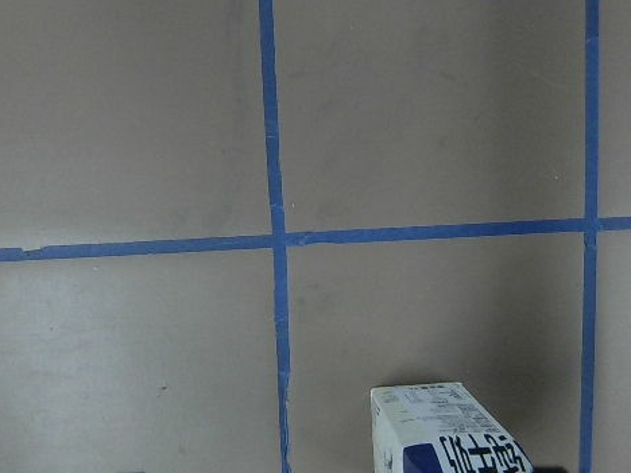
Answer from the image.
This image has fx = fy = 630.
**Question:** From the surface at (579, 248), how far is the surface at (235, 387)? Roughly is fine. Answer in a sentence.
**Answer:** Going straight from the surface at (579, 248) to the surface at (235, 387) covers 28 cm.

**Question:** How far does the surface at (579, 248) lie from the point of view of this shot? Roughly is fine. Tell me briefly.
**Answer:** The depth at the surface at (579, 248) is 49 cm.

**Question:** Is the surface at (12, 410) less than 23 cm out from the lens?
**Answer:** no

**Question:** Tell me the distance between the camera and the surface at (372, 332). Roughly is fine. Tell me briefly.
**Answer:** The surface at (372, 332) sits 48 cm from the camera.

